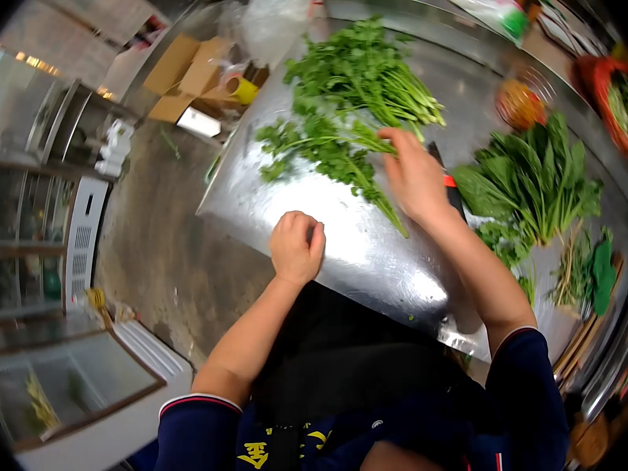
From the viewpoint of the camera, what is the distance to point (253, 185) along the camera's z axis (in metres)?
0.444

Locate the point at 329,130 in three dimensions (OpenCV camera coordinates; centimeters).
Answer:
(2.2, -14.7, 31.6)

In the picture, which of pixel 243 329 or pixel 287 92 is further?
pixel 287 92

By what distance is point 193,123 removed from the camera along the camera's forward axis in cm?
99.3

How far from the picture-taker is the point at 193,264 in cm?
127.1

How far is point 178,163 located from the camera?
1.351m

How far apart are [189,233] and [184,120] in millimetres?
645

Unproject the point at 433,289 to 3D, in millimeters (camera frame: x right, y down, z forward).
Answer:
(200, 89, 360)

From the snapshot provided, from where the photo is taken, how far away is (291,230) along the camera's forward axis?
37.0cm

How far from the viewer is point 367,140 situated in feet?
1.019

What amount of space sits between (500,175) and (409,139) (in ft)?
0.625

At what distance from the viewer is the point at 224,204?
448 mm

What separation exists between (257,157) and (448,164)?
0.357 metres

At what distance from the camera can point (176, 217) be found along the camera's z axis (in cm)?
131.7

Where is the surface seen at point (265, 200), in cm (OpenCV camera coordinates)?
(-8.9, -6.4, 43.1)

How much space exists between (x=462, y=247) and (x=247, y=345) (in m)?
0.300

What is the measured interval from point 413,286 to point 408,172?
0.197m

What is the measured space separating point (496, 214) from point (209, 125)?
1.143 metres

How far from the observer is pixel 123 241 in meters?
1.453
